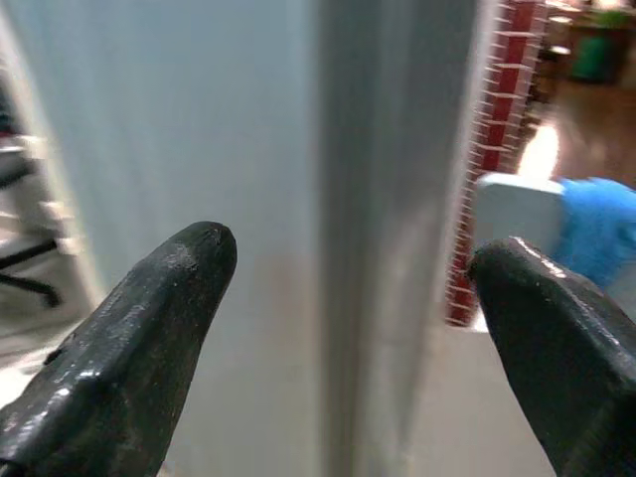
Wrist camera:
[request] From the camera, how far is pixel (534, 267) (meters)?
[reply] 0.077 m
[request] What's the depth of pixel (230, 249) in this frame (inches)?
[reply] 3.7 in
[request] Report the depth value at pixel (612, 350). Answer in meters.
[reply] 0.058 m
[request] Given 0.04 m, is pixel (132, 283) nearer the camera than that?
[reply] nope
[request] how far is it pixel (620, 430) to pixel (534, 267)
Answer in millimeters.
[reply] 30 mm
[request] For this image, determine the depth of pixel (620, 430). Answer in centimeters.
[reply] 5.6 cm
